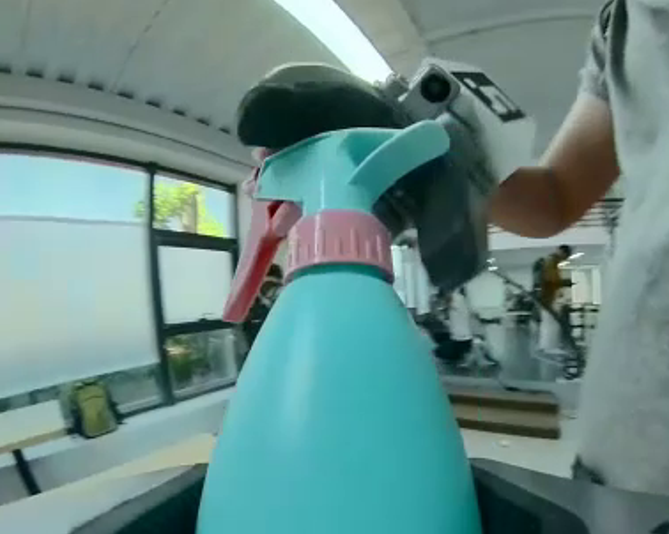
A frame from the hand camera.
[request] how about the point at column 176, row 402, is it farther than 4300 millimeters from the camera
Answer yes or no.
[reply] no
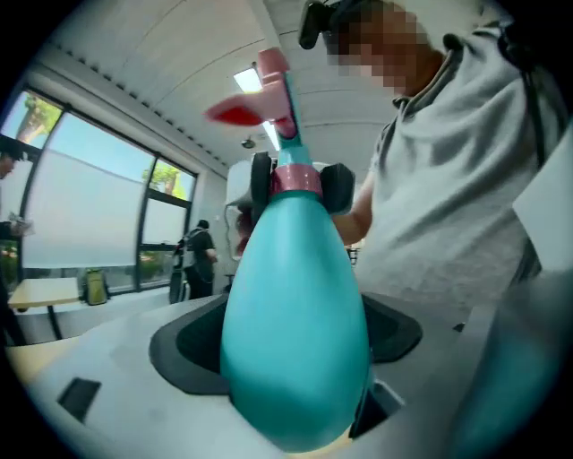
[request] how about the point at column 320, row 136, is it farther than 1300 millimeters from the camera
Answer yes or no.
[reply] yes
